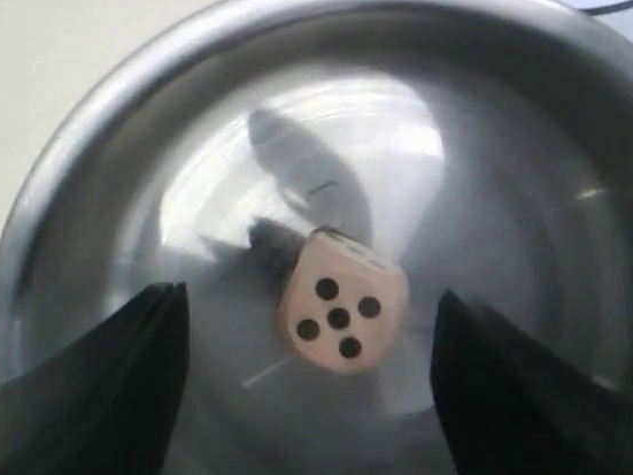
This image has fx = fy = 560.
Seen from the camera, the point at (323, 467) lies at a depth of 18.0 cm.
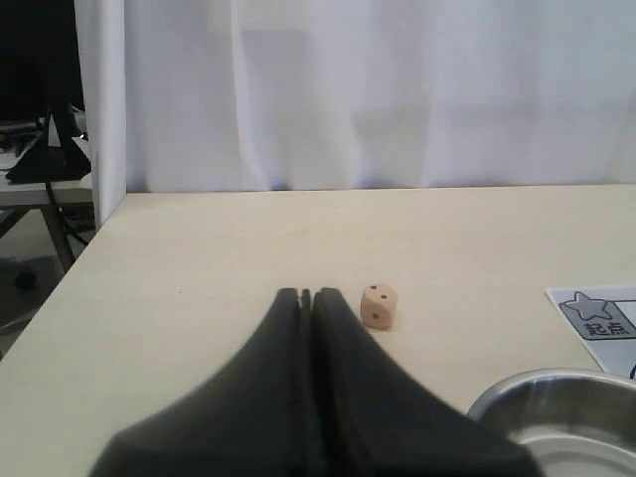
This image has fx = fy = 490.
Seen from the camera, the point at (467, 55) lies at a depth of 61.4 cm.
